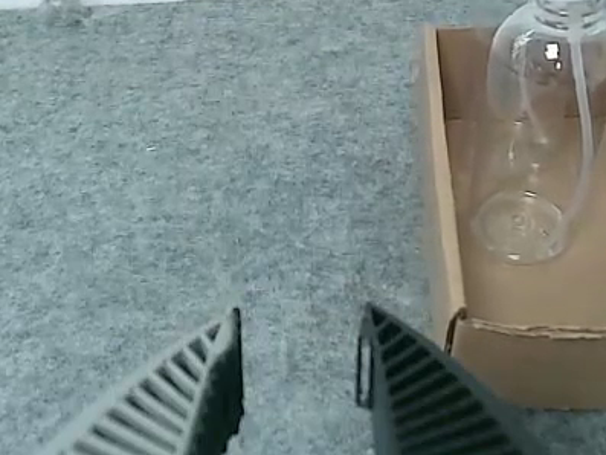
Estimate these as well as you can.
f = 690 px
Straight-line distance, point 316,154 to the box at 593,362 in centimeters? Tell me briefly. Looks like 17.1 cm.
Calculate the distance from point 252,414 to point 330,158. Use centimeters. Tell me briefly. Best guess: 14.0 cm.
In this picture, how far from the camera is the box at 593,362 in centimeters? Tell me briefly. Approximately 20.6 cm.
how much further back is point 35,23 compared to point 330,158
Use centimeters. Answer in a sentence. That's about 12.6 cm.
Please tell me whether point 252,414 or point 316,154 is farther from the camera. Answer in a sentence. I think point 316,154.
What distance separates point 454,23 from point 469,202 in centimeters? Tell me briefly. Straight line: 16.1 cm.
